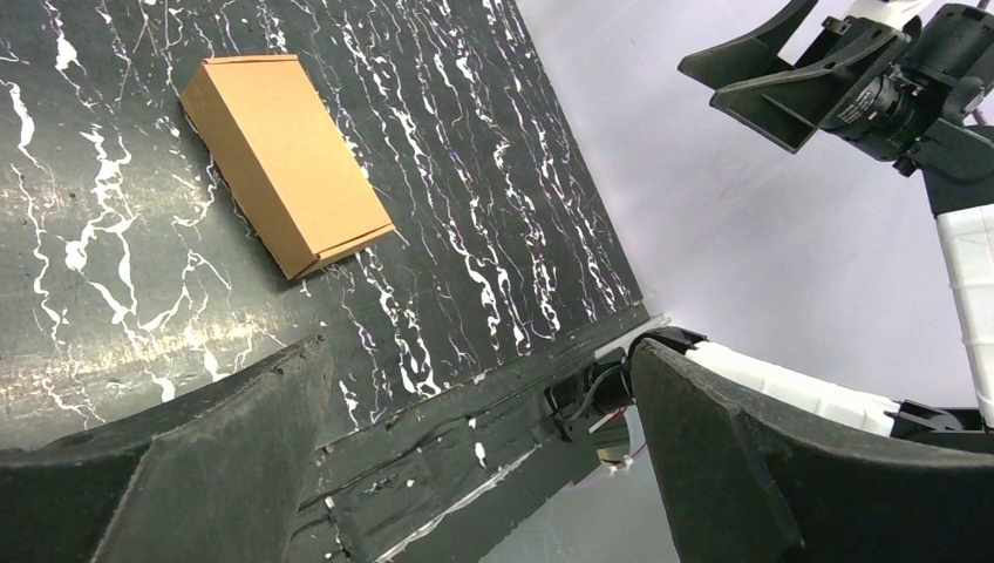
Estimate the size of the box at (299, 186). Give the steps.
Real size ≈ 18.7 cm
Edge pixels: (225, 57), (340, 258)
Apparent size = √((340 − 225)² + (258 − 57)²) = 232 px
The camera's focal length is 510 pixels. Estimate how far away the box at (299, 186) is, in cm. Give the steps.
Depth = focal length × real size / apparent size = 510 × 18.7 / 232 = 41.1 cm
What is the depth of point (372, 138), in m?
0.563
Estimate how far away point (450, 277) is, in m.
0.572
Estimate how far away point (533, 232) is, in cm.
71.9
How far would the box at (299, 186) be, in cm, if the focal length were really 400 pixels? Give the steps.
Depth = focal length × real size / apparent size = 400 × 18.7 / 232 = 32.2 cm
